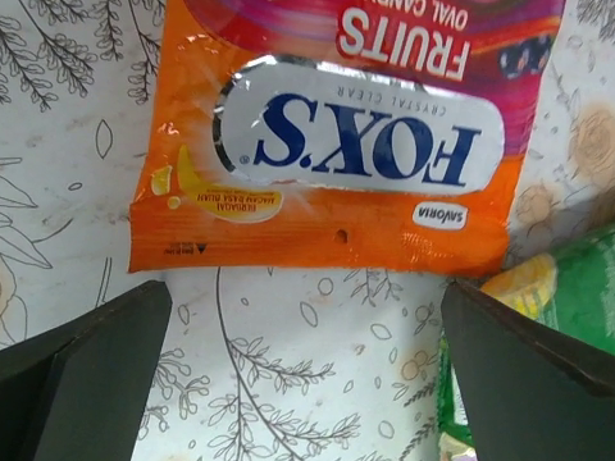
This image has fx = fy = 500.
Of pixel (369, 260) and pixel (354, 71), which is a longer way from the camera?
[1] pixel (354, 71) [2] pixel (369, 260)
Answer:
[2]
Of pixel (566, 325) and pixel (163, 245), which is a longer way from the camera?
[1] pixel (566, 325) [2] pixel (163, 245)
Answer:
[1]
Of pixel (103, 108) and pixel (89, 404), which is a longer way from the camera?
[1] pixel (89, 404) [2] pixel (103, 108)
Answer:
[2]
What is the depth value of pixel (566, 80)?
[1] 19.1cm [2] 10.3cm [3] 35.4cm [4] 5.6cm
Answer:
[1]
